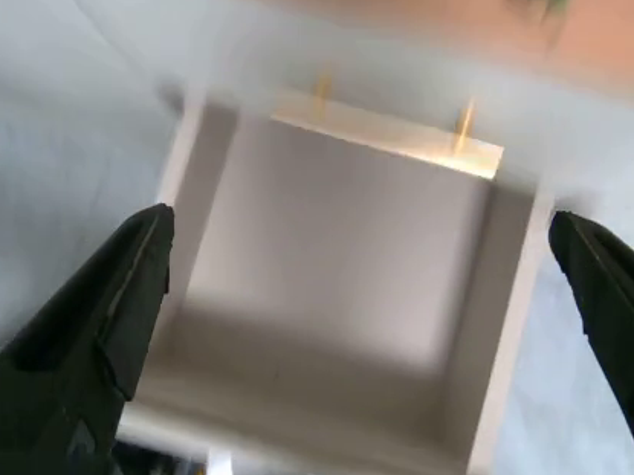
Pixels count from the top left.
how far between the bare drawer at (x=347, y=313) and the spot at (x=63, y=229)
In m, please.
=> Estimated: 0.712 m.
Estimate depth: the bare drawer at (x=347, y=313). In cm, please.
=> The depth is 59.0 cm.
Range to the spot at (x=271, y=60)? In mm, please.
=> Maybe 324 mm.
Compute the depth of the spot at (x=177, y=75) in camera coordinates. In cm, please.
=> Looks like 40.8 cm.
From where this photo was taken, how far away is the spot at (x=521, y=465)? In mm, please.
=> About 1001 mm from the camera.
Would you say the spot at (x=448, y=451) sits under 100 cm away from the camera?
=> Yes.
